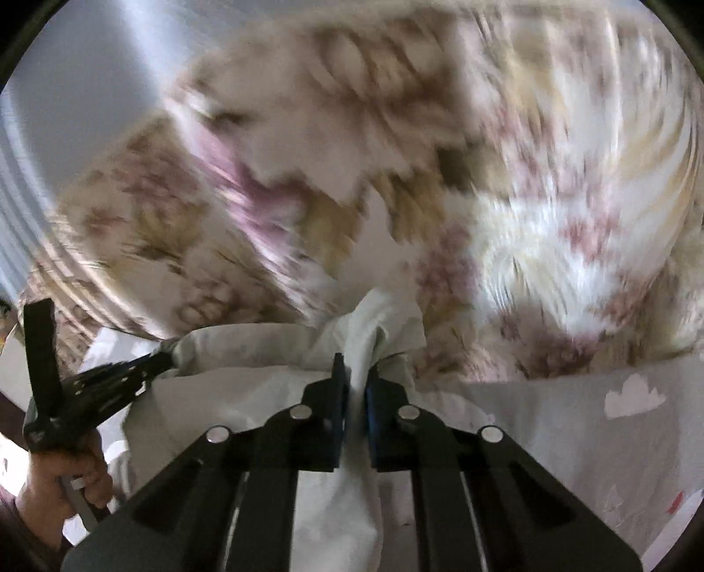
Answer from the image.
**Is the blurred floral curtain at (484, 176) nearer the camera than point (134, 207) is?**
yes

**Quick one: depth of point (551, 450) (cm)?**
approx. 12.3 centimetres

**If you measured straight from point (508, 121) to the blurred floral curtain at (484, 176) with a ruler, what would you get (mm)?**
approx. 53 millimetres

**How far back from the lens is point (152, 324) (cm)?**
approx. 28.2 centimetres

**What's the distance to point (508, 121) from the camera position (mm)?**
approx. 129 millimetres

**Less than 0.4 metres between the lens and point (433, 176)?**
yes

